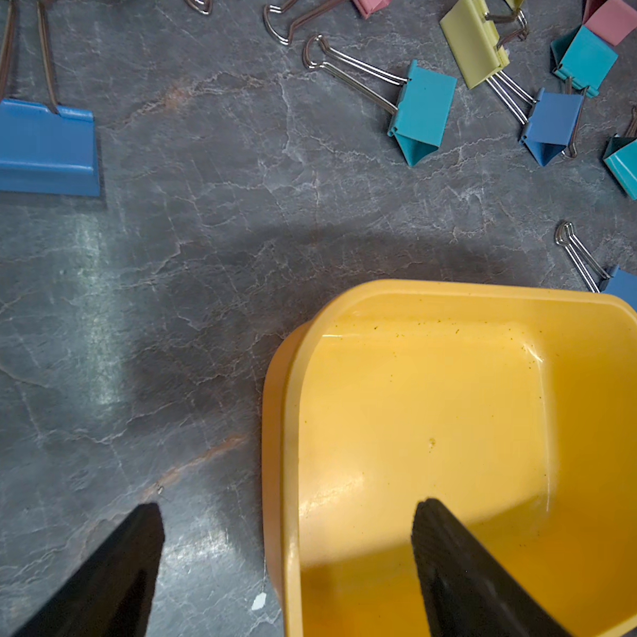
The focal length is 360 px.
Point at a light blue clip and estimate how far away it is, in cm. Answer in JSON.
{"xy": [584, 56], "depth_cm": 29.6}
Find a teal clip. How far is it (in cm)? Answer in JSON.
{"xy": [629, 162], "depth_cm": 31.3}
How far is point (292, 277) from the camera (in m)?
0.201
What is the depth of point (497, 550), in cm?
23.6
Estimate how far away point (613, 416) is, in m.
0.232
